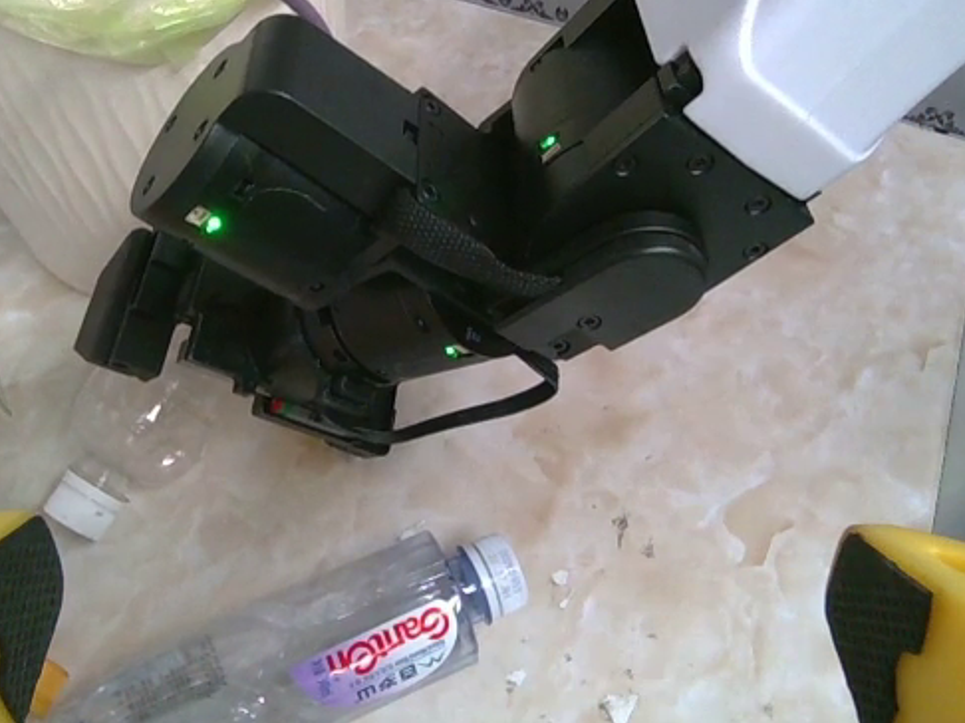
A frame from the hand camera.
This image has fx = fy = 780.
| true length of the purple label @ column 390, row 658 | 59 mm |
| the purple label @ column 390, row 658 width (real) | 26 mm |
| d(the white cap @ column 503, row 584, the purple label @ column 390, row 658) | 54 mm |
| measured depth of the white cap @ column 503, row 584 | 314 mm |
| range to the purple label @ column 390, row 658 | 288 mm |
